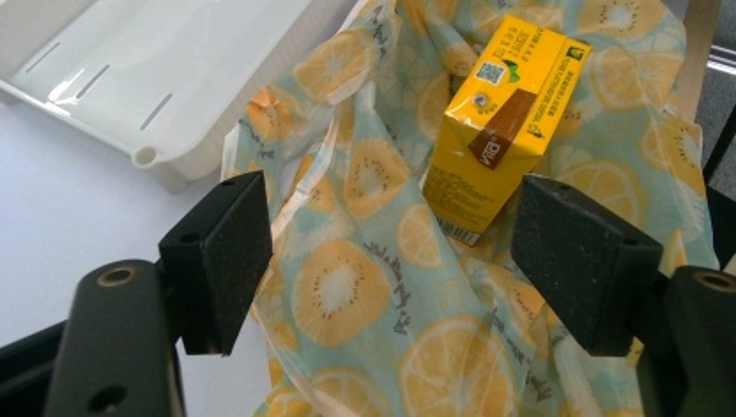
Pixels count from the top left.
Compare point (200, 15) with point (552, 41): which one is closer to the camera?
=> point (552, 41)
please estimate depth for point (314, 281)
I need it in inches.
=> 6.6 in
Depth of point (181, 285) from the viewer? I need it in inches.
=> 3.0 in
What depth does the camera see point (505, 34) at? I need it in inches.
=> 6.4 in
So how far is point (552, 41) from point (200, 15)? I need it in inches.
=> 11.1 in
